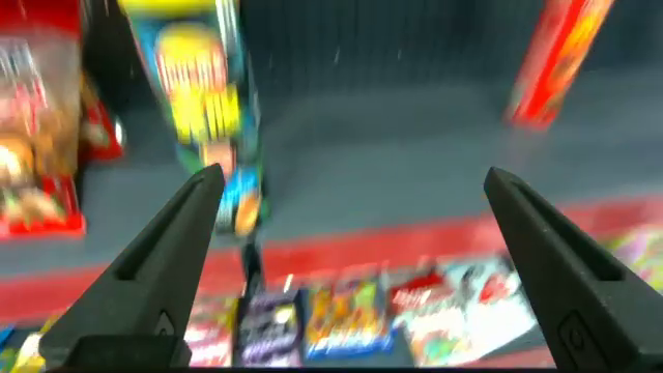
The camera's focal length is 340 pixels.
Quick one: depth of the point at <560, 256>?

8.7 cm.

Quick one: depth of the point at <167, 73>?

21.3 cm.

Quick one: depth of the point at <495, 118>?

48.4 cm.

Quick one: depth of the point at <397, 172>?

39.0 cm.

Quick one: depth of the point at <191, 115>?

23.2 cm.

